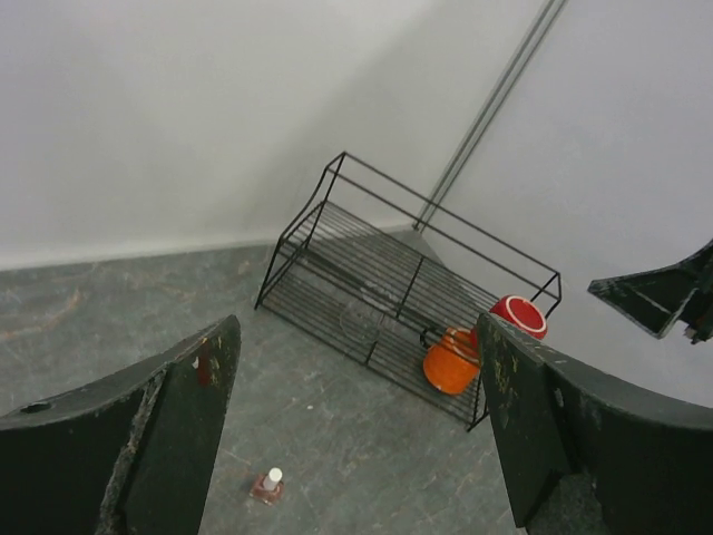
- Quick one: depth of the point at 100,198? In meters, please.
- approximately 0.659 m
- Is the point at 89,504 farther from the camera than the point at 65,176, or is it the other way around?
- the point at 65,176
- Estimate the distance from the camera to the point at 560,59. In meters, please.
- approximately 0.849 m
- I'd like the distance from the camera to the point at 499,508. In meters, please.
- approximately 0.668 m
